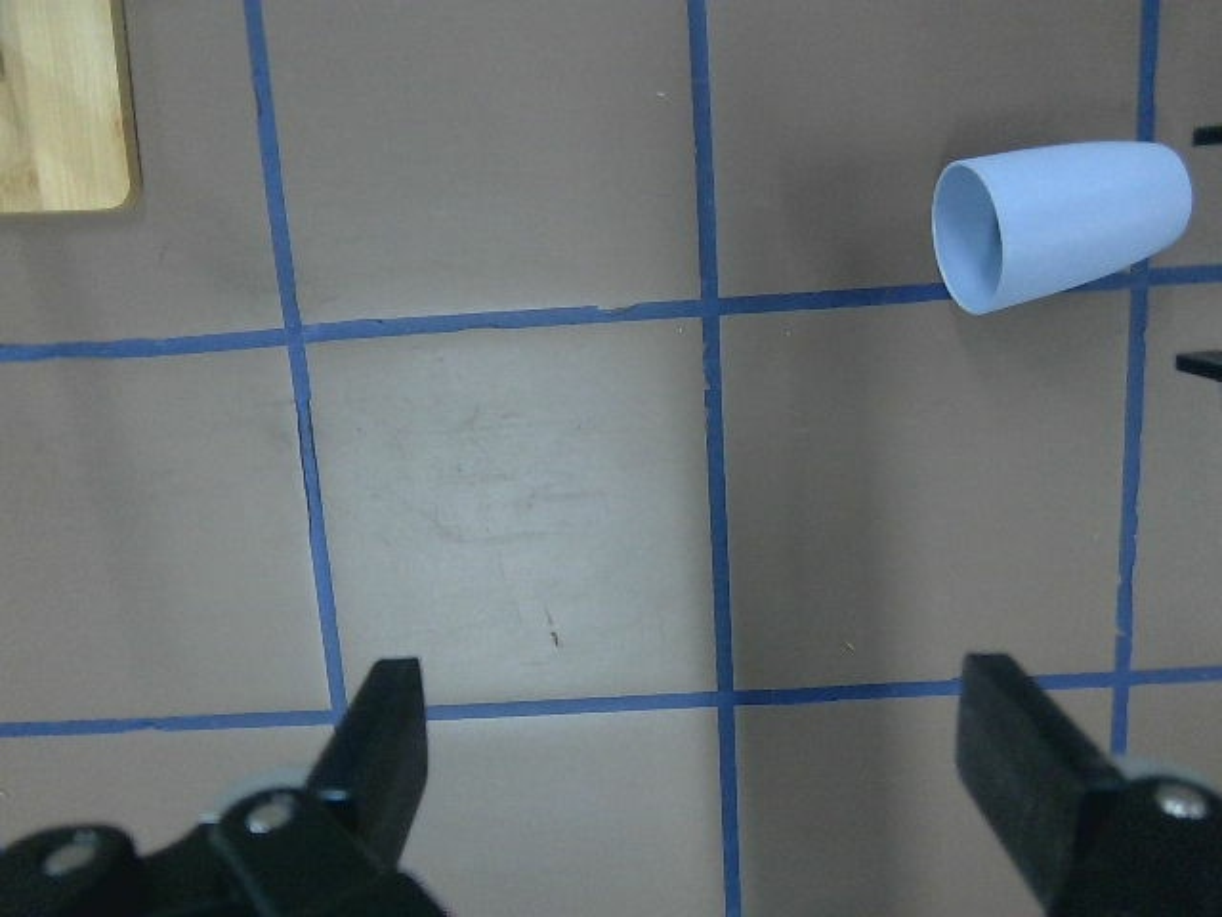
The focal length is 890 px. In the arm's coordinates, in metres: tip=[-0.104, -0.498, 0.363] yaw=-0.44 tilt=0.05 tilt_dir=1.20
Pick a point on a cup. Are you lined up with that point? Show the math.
Cup: pixel (1041, 220)
Going straight down, the gripper lands at: (663, 425)
Gap right in the picture ≈ 0.178 m
Gap up in the picture ≈ 0.105 m
Picture right, in the arm's axes = (cos(yaw), sin(yaw)) = (cos(-0.44), sin(-0.44)) = (0.905, -0.426)
Picture up, in the arm's axes = (-sin(yaw), cos(yaw)) = (0.426, 0.905)
Move = gap right * picture right + gap up * picture up = 0.178 * (0.905, -0.426) + 0.105 * (0.426, 0.905) = (0.206, 0.019) m
Goal = tip + move = (-0.104, -0.498) + (0.206, 0.019) = (0.102, -0.479) m
Distance to move = sqrt(0.206^2 + 0.019^2) = 0.207 m
Lined up (within 0.02 m)? 0.207 >= 0.02, so no
